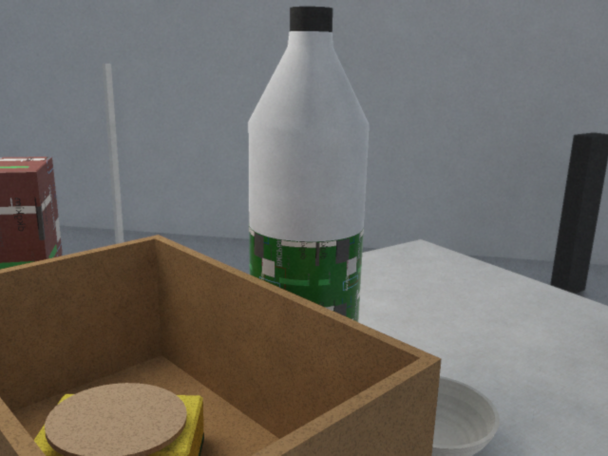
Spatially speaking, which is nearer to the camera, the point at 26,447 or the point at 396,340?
the point at 26,447

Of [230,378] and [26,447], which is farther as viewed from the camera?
[230,378]

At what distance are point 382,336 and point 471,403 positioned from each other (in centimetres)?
15.5

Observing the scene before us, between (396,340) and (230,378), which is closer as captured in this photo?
(396,340)

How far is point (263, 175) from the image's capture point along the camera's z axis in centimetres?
40.2

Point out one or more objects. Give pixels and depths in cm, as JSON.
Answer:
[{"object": "bottle", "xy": [309, 172], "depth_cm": 38.8}, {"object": "coaster", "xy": [116, 421], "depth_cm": 37.6}]

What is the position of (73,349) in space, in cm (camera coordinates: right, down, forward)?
(-19.4, 10.2, 48.2)

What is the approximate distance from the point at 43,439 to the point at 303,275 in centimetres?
20.1

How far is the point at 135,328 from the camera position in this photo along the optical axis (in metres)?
0.520

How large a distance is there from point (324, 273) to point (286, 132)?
10.3cm

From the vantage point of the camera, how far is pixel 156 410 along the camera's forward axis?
15.42 inches

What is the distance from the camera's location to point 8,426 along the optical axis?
0.254 m

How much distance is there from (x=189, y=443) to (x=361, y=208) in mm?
199

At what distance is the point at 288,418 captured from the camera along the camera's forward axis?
16.54 inches

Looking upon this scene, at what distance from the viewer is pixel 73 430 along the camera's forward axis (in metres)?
0.362

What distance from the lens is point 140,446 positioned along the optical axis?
351mm

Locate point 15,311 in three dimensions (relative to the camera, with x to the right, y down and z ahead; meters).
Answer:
(-0.222, 0.064, 0.441)

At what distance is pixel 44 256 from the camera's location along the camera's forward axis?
1.616ft
